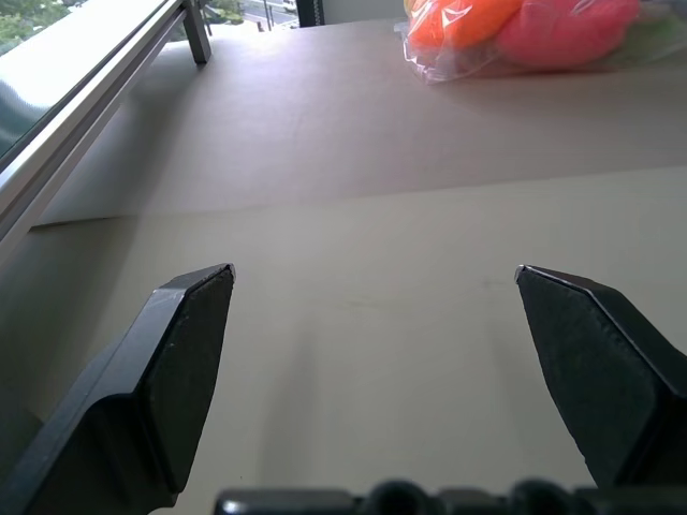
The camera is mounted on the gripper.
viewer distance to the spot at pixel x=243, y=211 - 22.5 centimetres
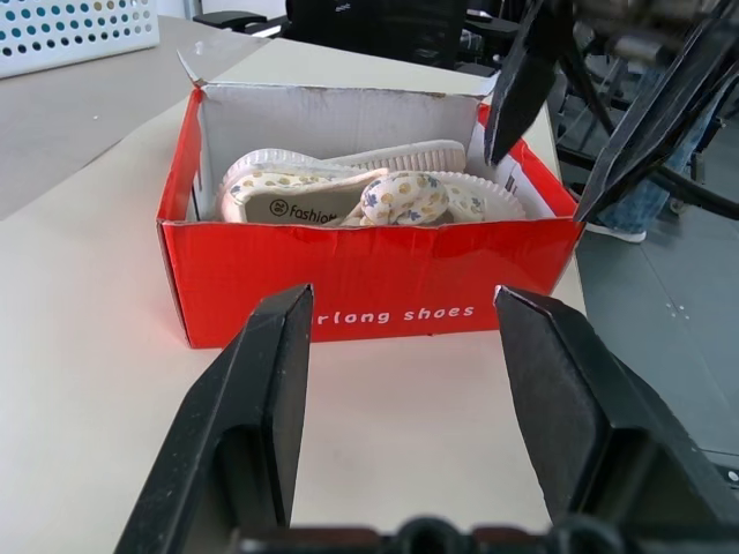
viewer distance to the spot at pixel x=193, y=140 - 26.3 centimetres
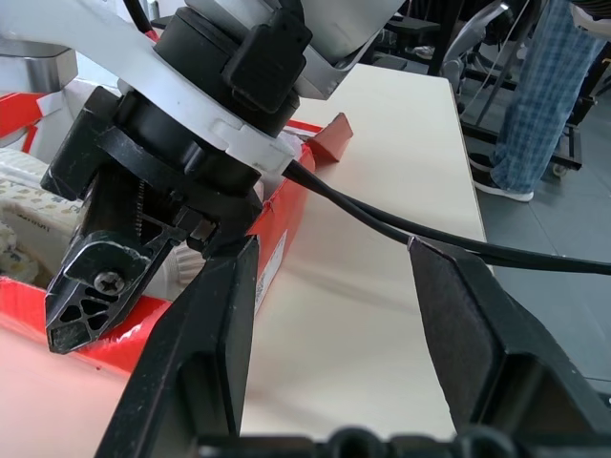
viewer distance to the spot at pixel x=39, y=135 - 26.5 centimetres
